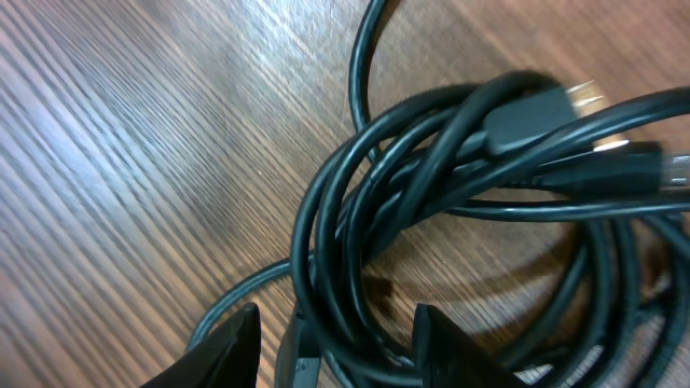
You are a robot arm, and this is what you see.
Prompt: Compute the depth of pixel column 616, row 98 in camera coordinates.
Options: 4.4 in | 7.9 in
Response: 4.4 in

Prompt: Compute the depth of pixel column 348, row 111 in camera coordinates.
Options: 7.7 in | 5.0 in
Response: 5.0 in

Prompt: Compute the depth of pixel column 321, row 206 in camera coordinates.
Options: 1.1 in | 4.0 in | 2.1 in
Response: 4.0 in

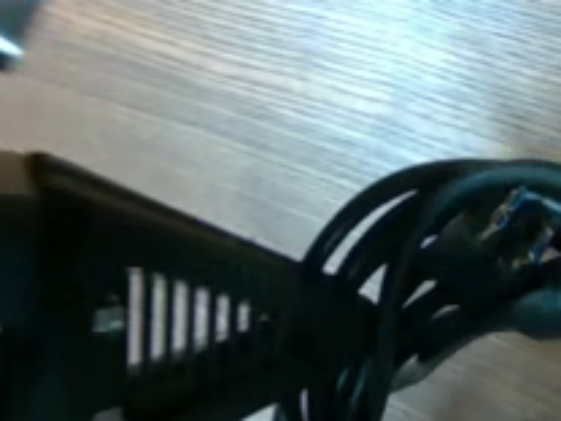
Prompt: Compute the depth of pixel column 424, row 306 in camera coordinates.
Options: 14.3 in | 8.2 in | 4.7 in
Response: 8.2 in

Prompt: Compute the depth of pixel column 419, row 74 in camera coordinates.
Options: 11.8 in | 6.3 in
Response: 11.8 in

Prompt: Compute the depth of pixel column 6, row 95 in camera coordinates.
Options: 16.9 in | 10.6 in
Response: 16.9 in

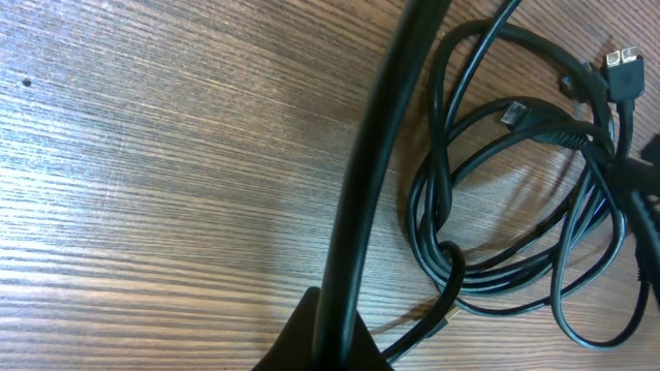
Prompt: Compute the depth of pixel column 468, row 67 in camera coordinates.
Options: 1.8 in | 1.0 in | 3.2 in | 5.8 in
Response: 5.8 in

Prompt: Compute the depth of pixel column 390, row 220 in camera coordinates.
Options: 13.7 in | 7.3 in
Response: 7.3 in

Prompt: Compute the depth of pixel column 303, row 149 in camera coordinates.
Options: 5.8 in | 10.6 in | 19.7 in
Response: 5.8 in

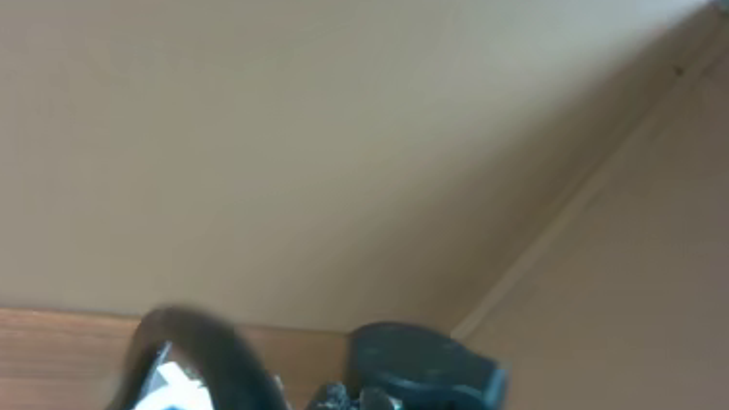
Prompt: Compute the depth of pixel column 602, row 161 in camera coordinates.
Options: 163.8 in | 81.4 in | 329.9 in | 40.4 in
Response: 40.4 in

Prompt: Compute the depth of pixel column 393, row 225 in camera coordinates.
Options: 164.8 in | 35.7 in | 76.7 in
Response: 35.7 in

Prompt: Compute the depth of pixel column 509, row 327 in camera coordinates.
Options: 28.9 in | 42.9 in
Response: 42.9 in

